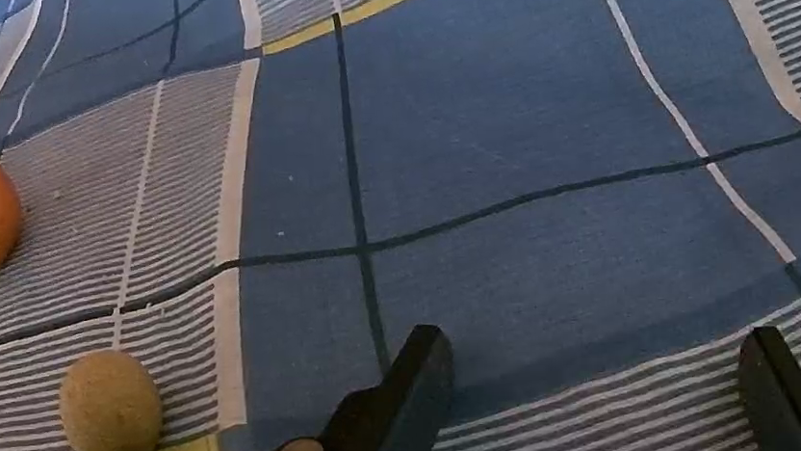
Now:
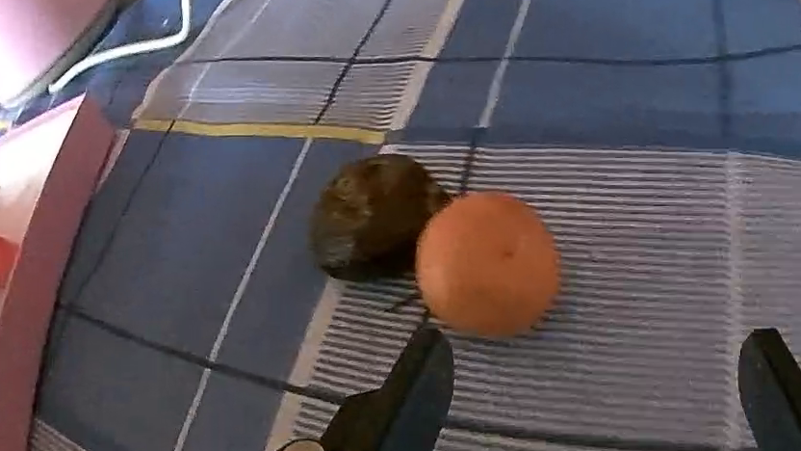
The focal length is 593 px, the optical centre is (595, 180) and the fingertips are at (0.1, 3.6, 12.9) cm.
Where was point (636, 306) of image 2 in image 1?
[74, 221]
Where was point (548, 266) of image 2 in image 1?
[5, 199]
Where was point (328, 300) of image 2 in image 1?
out of view
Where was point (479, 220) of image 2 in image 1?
out of view
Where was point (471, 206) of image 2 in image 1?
out of view
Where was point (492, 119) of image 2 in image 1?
[16, 126]
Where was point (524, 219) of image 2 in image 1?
out of view
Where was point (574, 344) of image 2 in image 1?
[31, 263]
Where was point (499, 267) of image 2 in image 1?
out of view
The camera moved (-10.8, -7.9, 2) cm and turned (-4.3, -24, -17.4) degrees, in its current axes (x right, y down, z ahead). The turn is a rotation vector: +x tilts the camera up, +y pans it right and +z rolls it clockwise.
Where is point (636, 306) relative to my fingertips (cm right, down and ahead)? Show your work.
Same point in image 1: (74, 221)
Lens distortion: too large to triangulate
Depth by eye ≈ 17.3 cm
Right of the camera = (x − centre x) × depth / focal length = (636 − 595) × 17.3 / 593 = 1.2 cm
Down from the camera = (y − centre y) × depth / focal length = (306 − 180) × 17.3 / 593 = 3.7 cm
From the fingertips = (right, down, depth) − fingertips = (1.2, 3.7, 17.3) − (0.1, 3.6, 12.9) = (1.1, 0.1, 4.4) cm
Would the fingertips close on that exact spot? no
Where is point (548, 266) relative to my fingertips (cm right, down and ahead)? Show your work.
Same point in image 1: (5, 199)
Lens distortion: too large to triangulate
Depth by eye ≈ 16.0 cm
Right of the camera = (x − centre x) × depth / focal length = (548 − 595) × 16.0 / 593 = -1.3 cm
Down from the camera = (y − centre y) × depth / focal length = (266 − 180) × 16.0 / 593 = 2.3 cm
From the fingertips = (right, down, depth) − fingertips = (-1.3, 2.3, 16.0) − (0.1, 3.6, 12.9) = (-1.4, -1.3, 3.1) cm
Would the fingertips close on that exact spot? no
